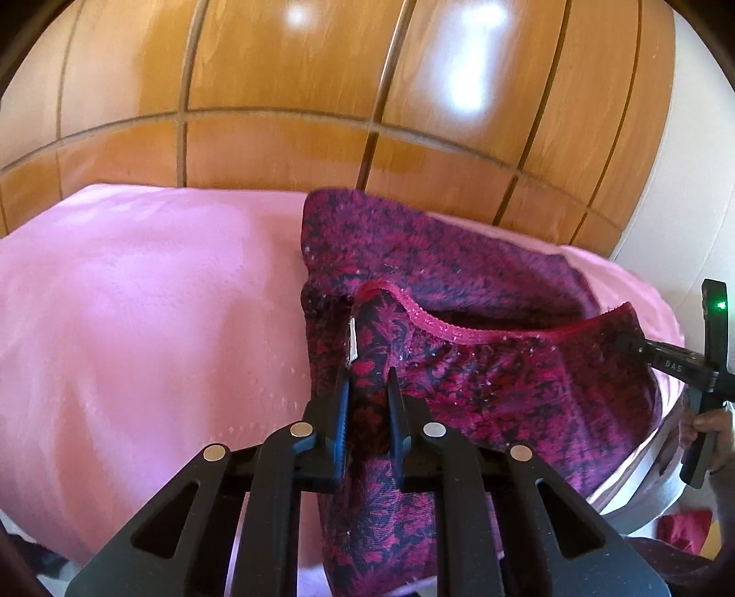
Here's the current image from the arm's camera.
**Question:** is the surface at (x=301, y=344) more distant from the lens than the surface at (x=534, y=233)
Answer in JSON.
**Answer:** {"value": false}

**Question:** If I'm looking through this camera, how far away is the surface at (x=387, y=83) (cm)? Answer in JSON.
**Answer:** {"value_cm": 39.3}

**Question:** Could you figure out which of the surface at (x=189, y=143) and the surface at (x=421, y=453) is farther away? Answer in JSON.
**Answer:** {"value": "surface at (x=189, y=143)"}

**Question:** Under 21 cm from the camera, the surface at (x=158, y=178)? Answer in JSON.
**Answer:** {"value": false}

**Question:** Along the viewing direction, how far away is the surface at (x=376, y=73) (cm)? Answer in JSON.
**Answer:** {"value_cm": 37.4}

